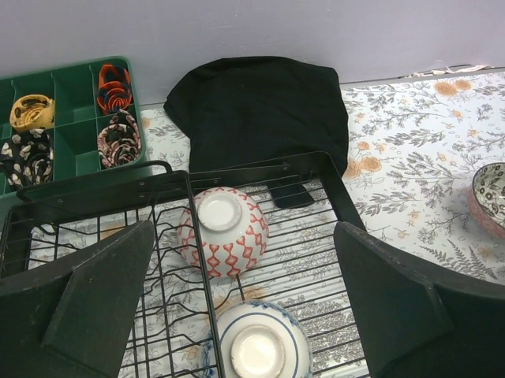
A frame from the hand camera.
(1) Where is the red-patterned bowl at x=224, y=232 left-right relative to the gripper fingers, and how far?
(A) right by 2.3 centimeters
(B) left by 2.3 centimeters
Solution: B
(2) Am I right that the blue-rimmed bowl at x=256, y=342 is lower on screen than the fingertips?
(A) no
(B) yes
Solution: B
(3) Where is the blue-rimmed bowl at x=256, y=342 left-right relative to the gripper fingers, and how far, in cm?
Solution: Right by 1.1 centimeters
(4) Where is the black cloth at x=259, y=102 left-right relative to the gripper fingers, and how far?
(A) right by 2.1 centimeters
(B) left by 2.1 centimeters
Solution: A
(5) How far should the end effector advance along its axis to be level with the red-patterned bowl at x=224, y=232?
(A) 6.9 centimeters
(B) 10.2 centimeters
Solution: B
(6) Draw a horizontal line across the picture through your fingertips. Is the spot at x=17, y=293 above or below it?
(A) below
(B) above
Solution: A
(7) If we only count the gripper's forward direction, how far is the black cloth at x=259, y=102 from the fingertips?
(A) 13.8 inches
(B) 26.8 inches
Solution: A
